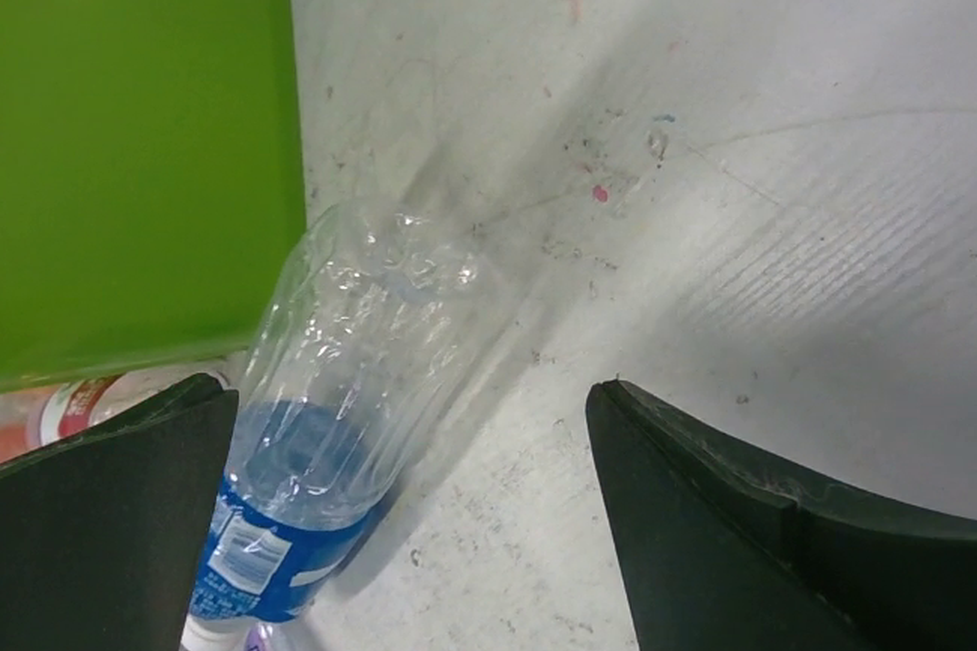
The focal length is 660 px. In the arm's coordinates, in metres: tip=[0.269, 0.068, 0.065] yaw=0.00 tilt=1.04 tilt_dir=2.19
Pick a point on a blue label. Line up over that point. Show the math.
Blue label: pixel (292, 554)
Where the gripper would land: (560, 356)
Error right in the picture ≈ -0.072 m
Error up in the picture ≈ -0.069 m
Picture right, in the arm's axes = (cos(yaw), sin(yaw)) = (cos(0.00), sin(0.00)) = (1.000, 0.000)
Picture up, in the arm's axes = (-sin(yaw), cos(yaw)) = (0.000, 1.000)
Move = error right × picture right + error up × picture up = -0.072 × (1.000, 0.000) + (-0.069) × (0.000, 1.000) = (-0.072, -0.069) m
New position = tip + move = (0.269, 0.068) + (-0.072, -0.069) = (0.197, -0.001) m
Length of the move = √((-0.072)² + (-0.069)²) = 0.100 m
Already lined up (within 0.02 m)? 0.100 ≥ 0.02, so no
